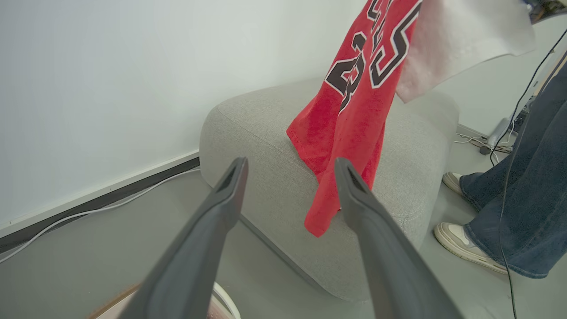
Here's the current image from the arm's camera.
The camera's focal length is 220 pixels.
Operator: What's the depth to the spot at pixel (60, 127)?
Robot: 16.4 in.
Operator: How far does the camera sit from the spot at pixel (83, 270)?
Robot: 16.8 in.
Operator: Range to the spot at pixel (145, 250)?
Robot: 19.3 in.
Operator: the camera and the spot at pixel (147, 21) less than 9.7 in apart? (Y/N)
Robot: N.
Operator: What's the camera's distance to the spot at pixel (49, 158)?
Robot: 16.7 in.
